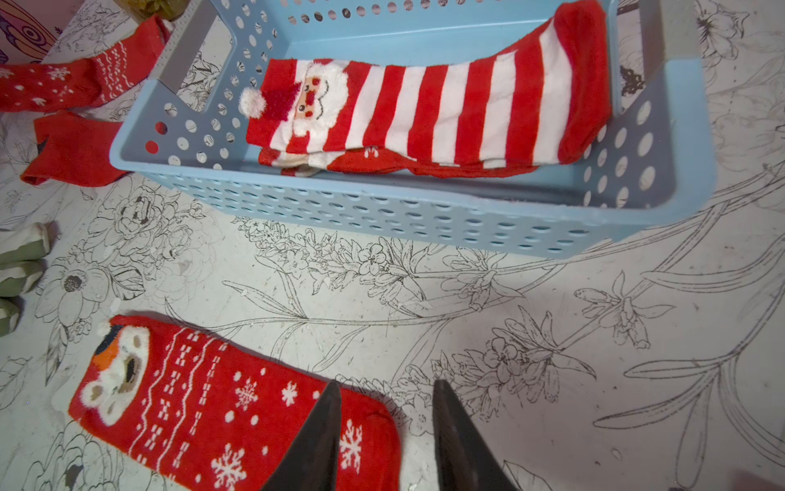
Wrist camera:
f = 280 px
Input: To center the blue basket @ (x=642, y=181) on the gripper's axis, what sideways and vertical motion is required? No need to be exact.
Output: 10cm to the right; 6cm up
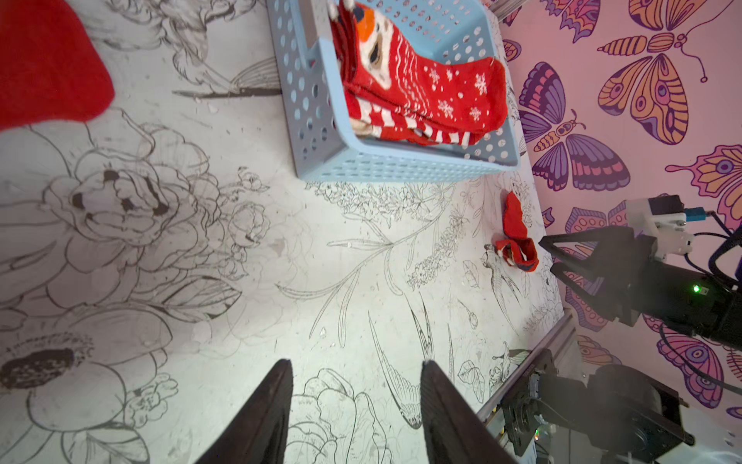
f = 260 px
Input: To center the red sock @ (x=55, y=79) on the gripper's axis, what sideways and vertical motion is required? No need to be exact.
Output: 16cm to the left; 9cm up
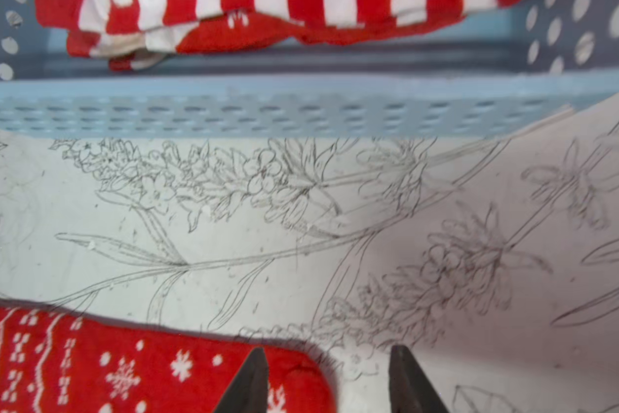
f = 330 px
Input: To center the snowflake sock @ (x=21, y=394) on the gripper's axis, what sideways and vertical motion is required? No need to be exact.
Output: 16cm to the left; 8cm down
